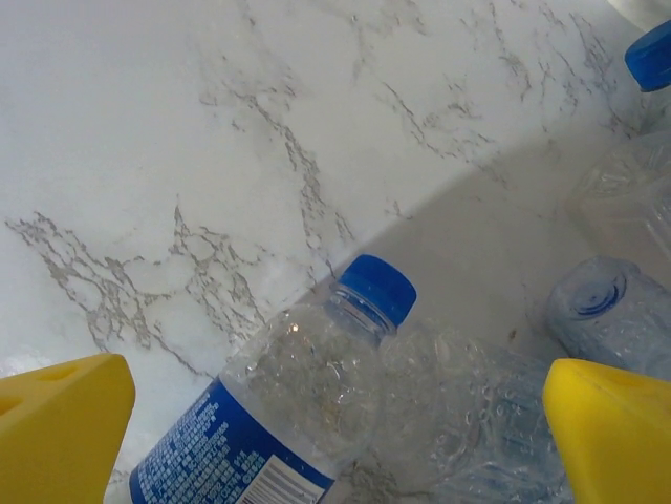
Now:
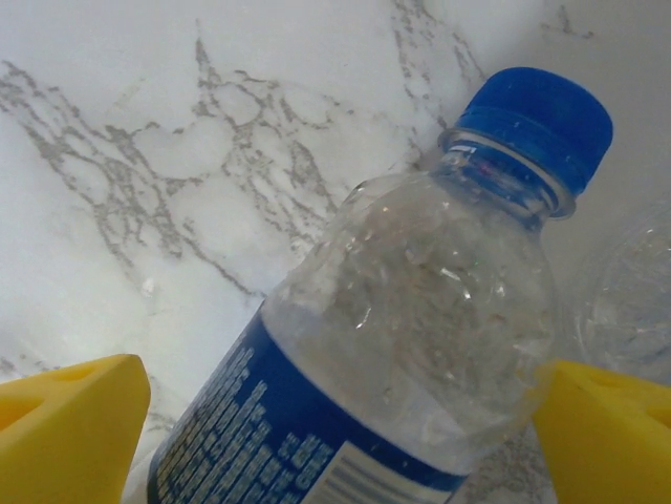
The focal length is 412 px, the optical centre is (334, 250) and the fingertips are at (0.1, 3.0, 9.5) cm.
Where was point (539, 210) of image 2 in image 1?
[379, 332]
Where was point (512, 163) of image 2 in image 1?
[366, 307]
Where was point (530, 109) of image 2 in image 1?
[375, 281]
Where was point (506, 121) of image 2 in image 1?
[364, 285]
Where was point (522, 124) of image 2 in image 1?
[372, 288]
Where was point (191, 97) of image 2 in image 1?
[168, 241]
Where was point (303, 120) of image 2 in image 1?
[242, 259]
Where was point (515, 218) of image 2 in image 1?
[366, 336]
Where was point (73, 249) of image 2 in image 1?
[65, 343]
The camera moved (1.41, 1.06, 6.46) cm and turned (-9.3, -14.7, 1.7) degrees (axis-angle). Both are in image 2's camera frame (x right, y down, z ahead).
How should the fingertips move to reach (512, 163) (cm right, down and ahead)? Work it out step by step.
Same point in image 1: (366, 307)
Lens distortion: small
With the camera's turn undone = (366, 307) rotated by (9.3, 14.7, -1.7) degrees = (477, 238)
Parallax in y = 238 − 163 = 75 px
Pixels from centre = 238 − 250 = -12 px
Depth = (focal length × move down − pixels from centre × move ahead) ÷ parallax = (412 × 1.06 − (-12) × 6.46) ÷ 75 = (436.72 − (-77.52)) ÷ 75 = 514.24 ÷ 75 = 6.9 cm
Right of the camera = (x − centre x) × depth ÷ focal length = (512 − 334) × 6.9 ÷ 412 = 3.0 cm
Down from the camera = (y − centre y) × depth ÷ focal length = (163 − 250) × 6.9 ÷ 412 = -1.5 cm
Offset = (right, down, depth) − fingertips = (3.0, -1.5, 6.9) − (0.1, 3.0, 9.5) = (2.9, -4.5, -2.6) cm
Is that point where the fingertips would close? no
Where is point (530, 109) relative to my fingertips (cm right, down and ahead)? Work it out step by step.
Same point in image 1: (375, 281)
Lens distortion: small
With the camera's turn undone = (375, 281) rotated by (9.3, 14.7, -1.7) degrees = (487, 210)
Parallax in y = 210 − 109 = 101 px
Pixels from centre = 210 − 250 = -40 px
Depth = (focal length × move down − pixels from centre × move ahead) ÷ parallax = (412 × 1.06 − (-40) × 6.46) ÷ 101 = (436.72 − (-258.4)) ÷ 101 = 695.12 ÷ 101 = 6.9 cm
Right of the camera = (x − centre x) × depth ÷ focal length = (530 − 334) × 6.9 ÷ 412 = 3.3 cm
Down from the camera = (y − centre y) × depth ÷ focal length = (109 − 250) × 6.9 ÷ 412 = -2.4 cm
Offset = (right, down, depth) − fingertips = (3.3, -2.4, 6.9) − (0.1, 3.0, 9.5) = (3.2, -5.4, -2.6) cm
Is that point where the fingertips would close? no
